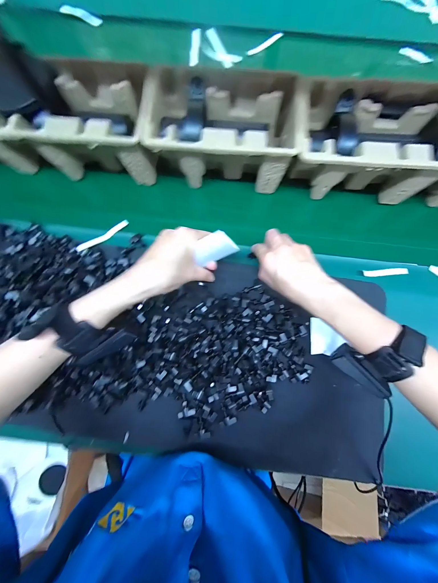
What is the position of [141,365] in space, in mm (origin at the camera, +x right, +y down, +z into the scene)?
(-119, 115, 334)

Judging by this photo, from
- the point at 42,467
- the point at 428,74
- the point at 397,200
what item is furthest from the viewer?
the point at 42,467

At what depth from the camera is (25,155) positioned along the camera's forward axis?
0.378 metres

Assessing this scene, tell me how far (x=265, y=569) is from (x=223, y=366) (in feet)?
0.616

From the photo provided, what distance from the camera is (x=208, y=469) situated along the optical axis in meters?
0.266

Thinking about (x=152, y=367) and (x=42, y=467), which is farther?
(x=42, y=467)

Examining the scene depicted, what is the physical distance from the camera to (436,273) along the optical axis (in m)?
0.372

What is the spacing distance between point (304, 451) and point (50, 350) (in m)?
0.357

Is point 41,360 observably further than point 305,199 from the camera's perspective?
No

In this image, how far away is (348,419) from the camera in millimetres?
331

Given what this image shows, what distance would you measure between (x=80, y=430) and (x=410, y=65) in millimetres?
946

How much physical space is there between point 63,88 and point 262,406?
22.45 inches

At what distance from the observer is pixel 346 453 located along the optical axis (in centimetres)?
32.4

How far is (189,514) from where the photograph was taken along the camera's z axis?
0.730ft

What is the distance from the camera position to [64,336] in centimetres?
20.4

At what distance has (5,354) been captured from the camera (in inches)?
7.63

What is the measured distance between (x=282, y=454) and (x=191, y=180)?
1.538ft

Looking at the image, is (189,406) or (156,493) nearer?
(156,493)

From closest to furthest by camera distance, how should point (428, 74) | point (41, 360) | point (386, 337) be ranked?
point (41, 360) → point (386, 337) → point (428, 74)

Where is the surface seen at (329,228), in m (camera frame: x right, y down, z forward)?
(0.238, -0.135, 0.463)

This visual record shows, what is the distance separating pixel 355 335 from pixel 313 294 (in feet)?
0.210

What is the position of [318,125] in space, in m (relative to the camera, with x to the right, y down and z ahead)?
(0.167, -0.279, 0.362)

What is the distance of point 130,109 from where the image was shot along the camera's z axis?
0.344 meters
